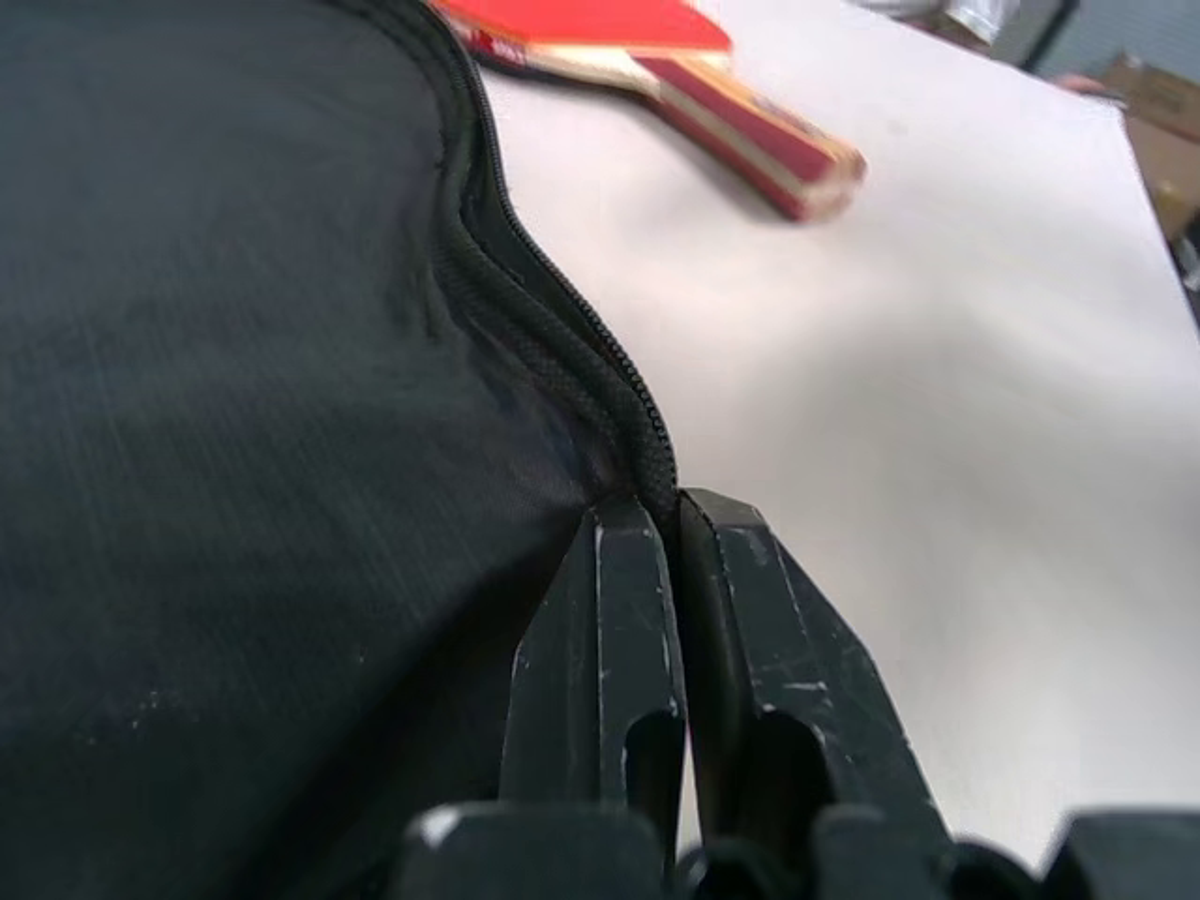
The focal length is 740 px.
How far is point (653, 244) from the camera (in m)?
0.23
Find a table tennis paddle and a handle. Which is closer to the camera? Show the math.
Table tennis paddle: pixel (651, 47), depth ≈ 30.6 cm
Handle: pixel (807, 169), depth ≈ 25.6 cm
Compare the depths: 25.6 < 30.6
Closer to the camera: handle
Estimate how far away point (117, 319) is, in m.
0.12
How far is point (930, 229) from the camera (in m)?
0.29
